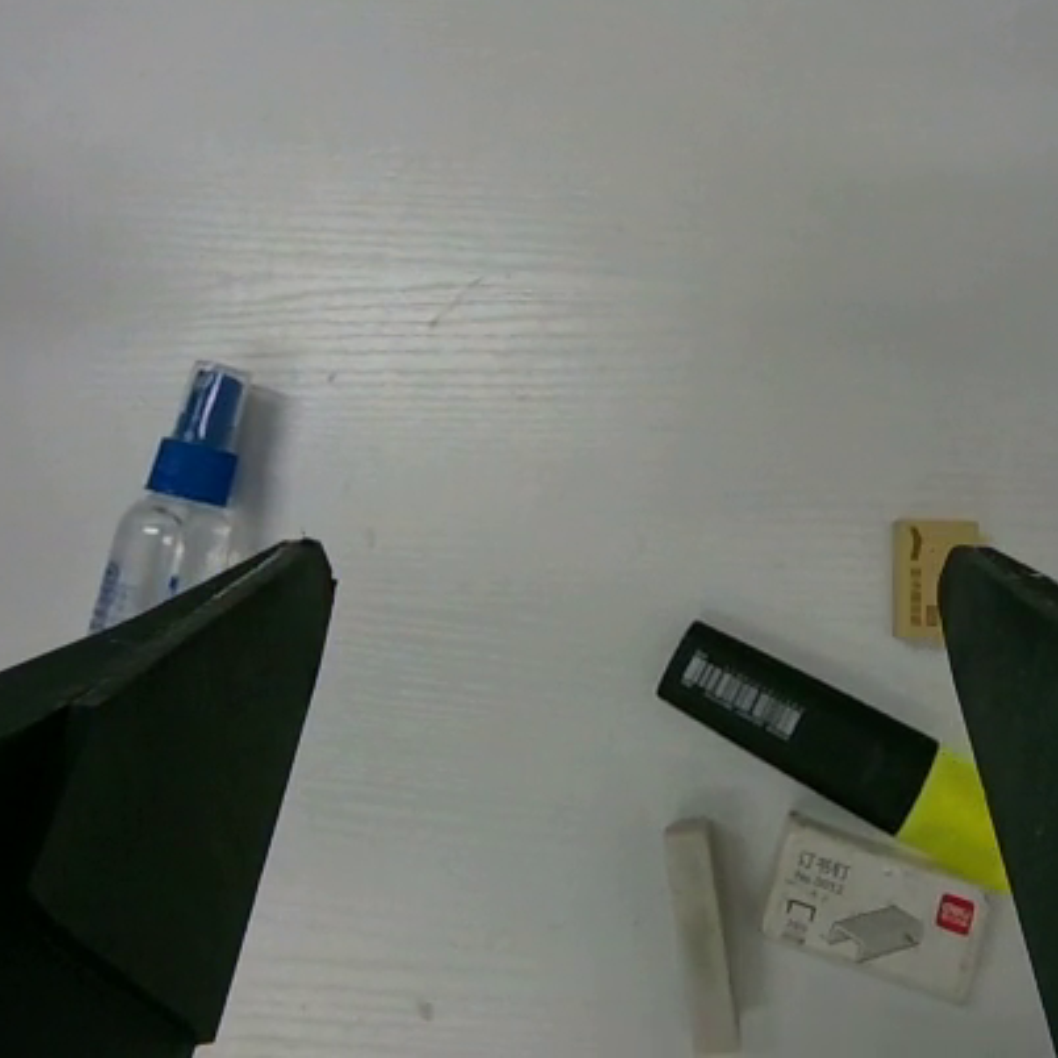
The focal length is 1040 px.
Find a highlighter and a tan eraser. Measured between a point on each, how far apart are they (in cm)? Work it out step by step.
Highlighter: pixel (867, 761), depth ~ 26.7 cm
Tan eraser: pixel (919, 551), depth ~ 27.9 cm
Difference in the image plane ~ 5.6 cm
Depth difference = 27.9 - 26.7 = 1.2 cm
Distance = sqrt(difference in the image plane**2 + depth difference**2) = sqrt(5.6**2 + 1.2**2) = 5.7 cm
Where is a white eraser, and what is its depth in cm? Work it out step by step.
Position in the image: (861, 901)
Edges: (776, 872), (980, 942)
Apparent size = sqrt((980 - 776)**2 + (942 - 872)**2) = 216 px
Physical size ~ 5.3 cm
Distance from the camera = focal length * physical size / apparent size = 1040 * 5.3 / 216 = 25.5 cm
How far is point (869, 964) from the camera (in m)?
0.258
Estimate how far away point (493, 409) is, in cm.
31.0
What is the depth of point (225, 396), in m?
0.300
